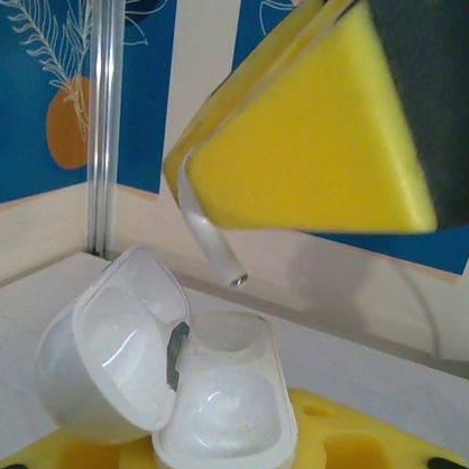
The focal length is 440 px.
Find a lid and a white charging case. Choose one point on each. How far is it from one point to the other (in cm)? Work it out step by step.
Lid: at (112, 347), depth ~ 6.2 cm
White charging case: at (221, 422), depth ~ 6.2 cm
Difference in the image plane ~ 1.9 cm
Depth difference = 6.2 - 6.2 = 0.0 cm
Straight-line distance = sqrt(difference in the image plane**2 + depth difference**2) = sqrt(1.9**2 + 0.0**2) = 1.9 cm
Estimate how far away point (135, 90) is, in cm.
78.9
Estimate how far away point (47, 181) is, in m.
0.752
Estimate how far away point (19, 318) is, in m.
0.617
